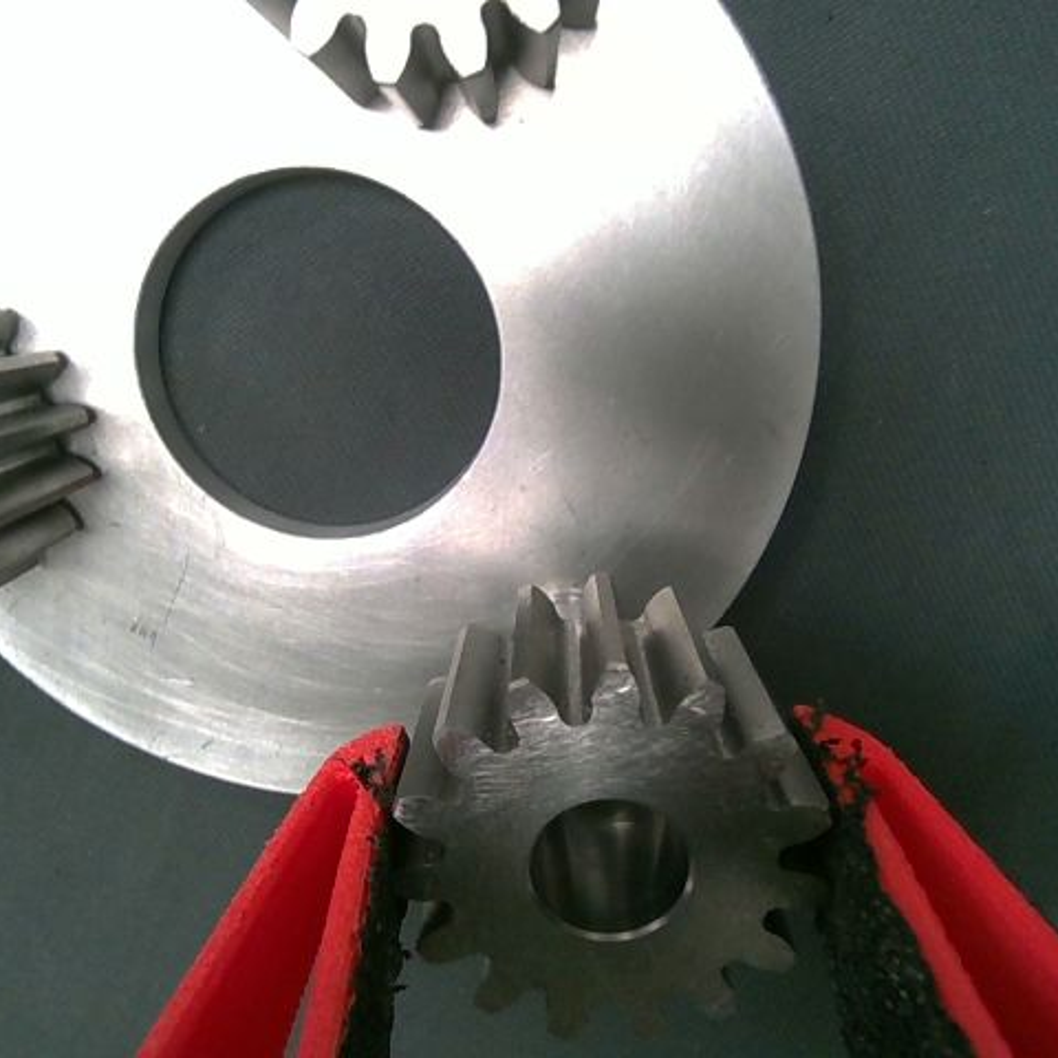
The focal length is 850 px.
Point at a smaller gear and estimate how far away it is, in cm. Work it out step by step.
Position in the image: (611, 851)
Opposite edges: (413, 839), (810, 767)
Apparent size = √((810 − 413)² + (839 − 767)²) = 403 px
Physical size ≈ 3.9 cm
Depth = focal length × physical size / apparent size = 850 × 3.9 / 403 = 8.2 cm
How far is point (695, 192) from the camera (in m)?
0.11
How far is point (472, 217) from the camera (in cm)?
11.1
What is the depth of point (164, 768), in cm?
14.1
